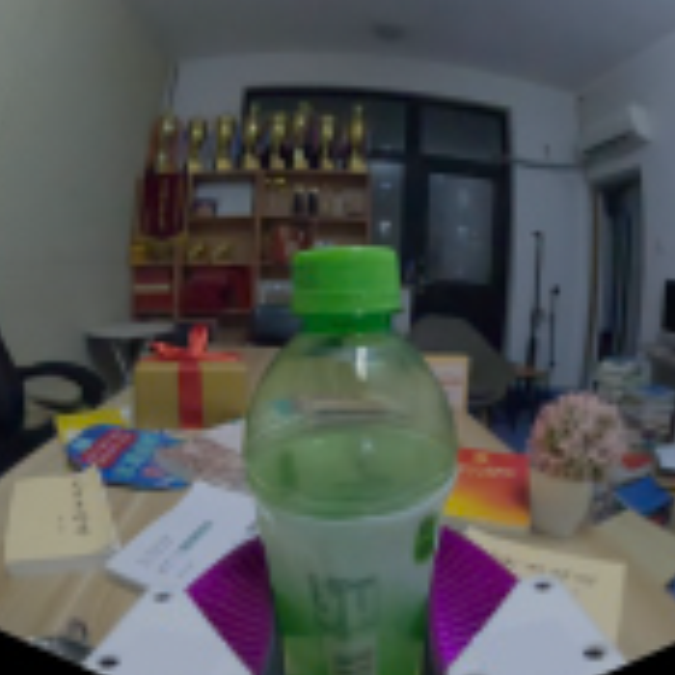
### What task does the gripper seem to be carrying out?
It seems to be gripping or handling a plastic bottle.

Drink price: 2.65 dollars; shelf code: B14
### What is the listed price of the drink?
2.65 dollars

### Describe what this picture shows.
A green-capped bottle sits between purple gripper fingers above a desk of books, papers and a gift box, with trophies on a shelf behind.

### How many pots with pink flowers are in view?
There is one pot with pink flowers.

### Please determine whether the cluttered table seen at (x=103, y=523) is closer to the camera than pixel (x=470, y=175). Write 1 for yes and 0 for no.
1

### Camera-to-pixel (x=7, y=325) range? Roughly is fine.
About 1.5 meters.

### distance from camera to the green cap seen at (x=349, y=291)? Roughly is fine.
About 0.1 meters.

